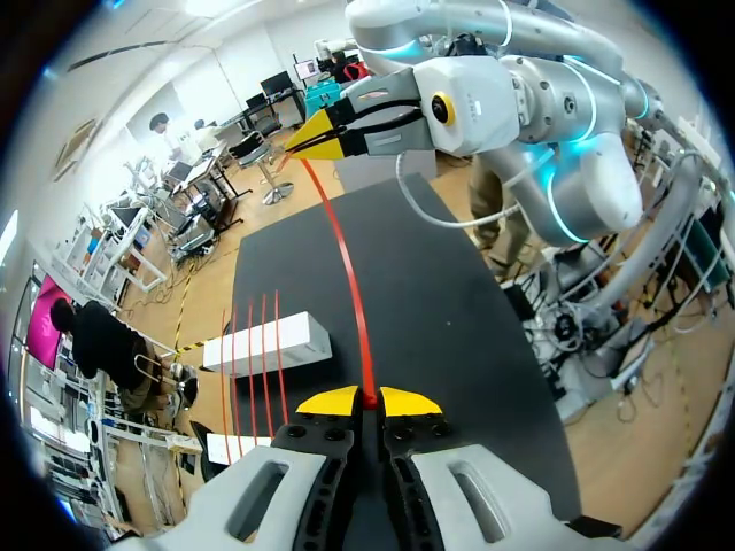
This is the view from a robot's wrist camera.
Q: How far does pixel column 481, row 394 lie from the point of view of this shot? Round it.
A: 39 cm
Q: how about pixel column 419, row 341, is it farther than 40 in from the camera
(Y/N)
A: N
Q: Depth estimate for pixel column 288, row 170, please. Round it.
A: 272 cm
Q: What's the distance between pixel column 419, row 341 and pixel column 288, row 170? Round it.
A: 297 cm
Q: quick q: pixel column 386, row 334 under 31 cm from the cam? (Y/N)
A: N
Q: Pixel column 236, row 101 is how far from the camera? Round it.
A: 320 cm
